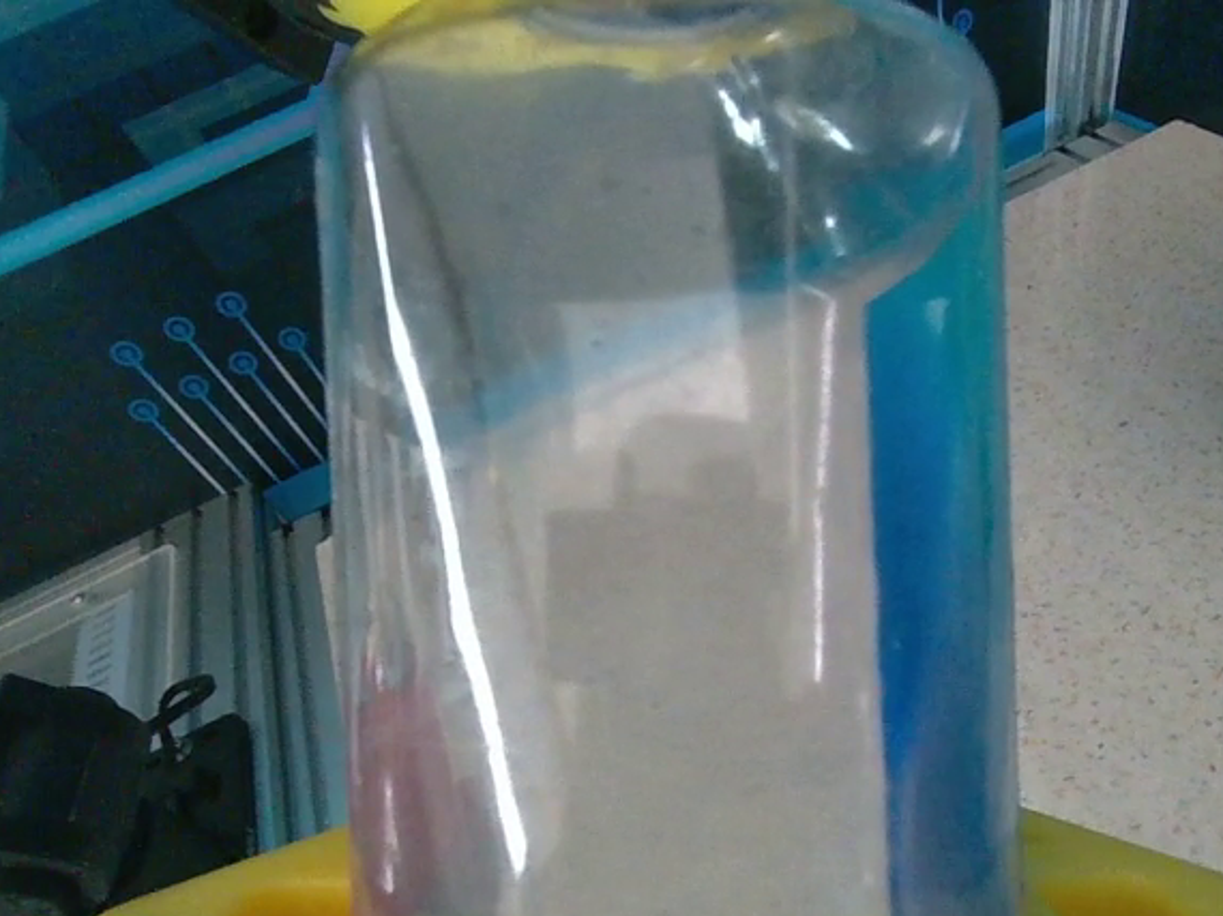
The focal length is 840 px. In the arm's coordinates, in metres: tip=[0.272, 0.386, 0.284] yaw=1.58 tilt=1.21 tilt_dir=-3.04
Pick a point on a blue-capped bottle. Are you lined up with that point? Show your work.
Blue-capped bottle: at (664, 273)
Spot straight below the gripper: (700, 835)
Error right in the picture ≈ 0.011 m (measured in the arm's xy plane; from this camera angle, the point appears left of the landing spot)
Error up in the picture ≈ 0.018 m
Picture right, in the arm's axes = (cos(yaw), sin(yaw)) = (cos(1.58), sin(1.58)) = (-0.009, 1.000)
Picture up, in the arm's axes = (-sin(yaw), cos(yaw)) = (-1.000, -0.009)
Move = error right × picture right + error up × picture up = 0.011 × (-0.009, 1.000) + 0.018 × (-1.000, -0.009) = (-0.018, 0.011) m
Goal = tip + move = (0.272, 0.386) + (-0.018, 0.011) = (0.254, 0.397) m
Distance to move = √((-0.018)² + 0.011²) = 0.021 m
Lined up (within 0.02 m)? 0.021 ≥ 0.02, so no
